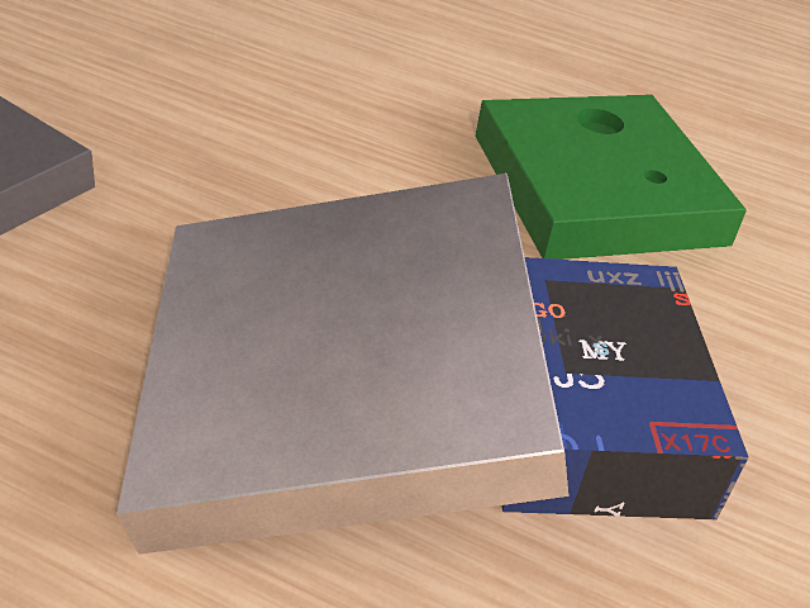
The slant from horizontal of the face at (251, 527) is 90°.
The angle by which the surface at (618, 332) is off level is 0°.
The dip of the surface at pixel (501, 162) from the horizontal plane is 90°.
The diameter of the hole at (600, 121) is 1.9cm.
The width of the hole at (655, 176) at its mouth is 0.9cm.
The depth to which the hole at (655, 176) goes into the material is 0.3cm.
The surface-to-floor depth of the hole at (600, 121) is 0.6cm.
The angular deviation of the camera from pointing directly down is 49°.
